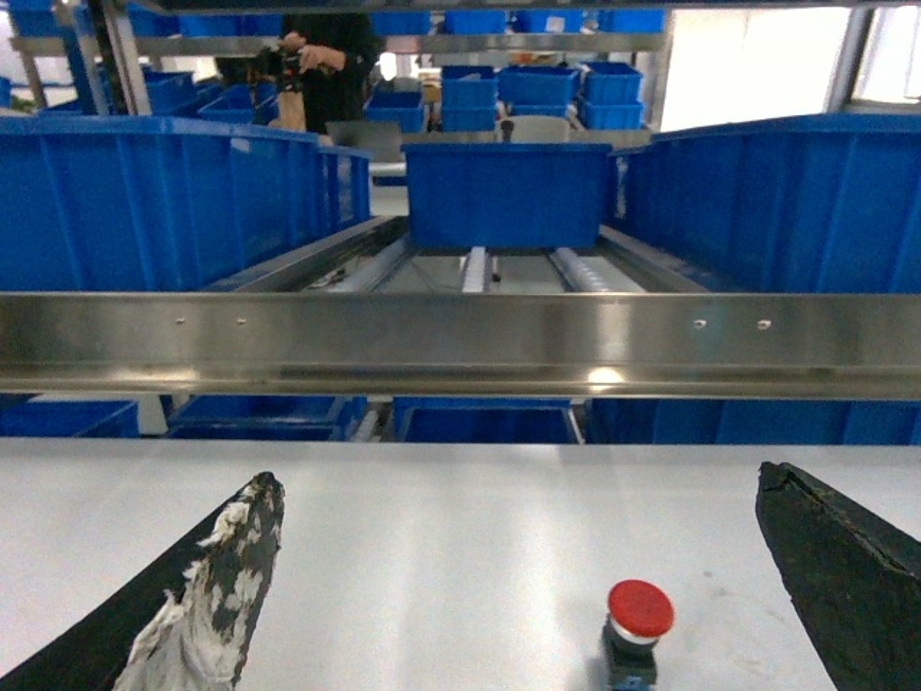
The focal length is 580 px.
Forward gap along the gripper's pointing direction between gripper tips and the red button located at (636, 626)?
approx. 0.130 m
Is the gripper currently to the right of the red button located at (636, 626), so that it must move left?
nope
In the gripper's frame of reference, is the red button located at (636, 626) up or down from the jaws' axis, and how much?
0.228 m down
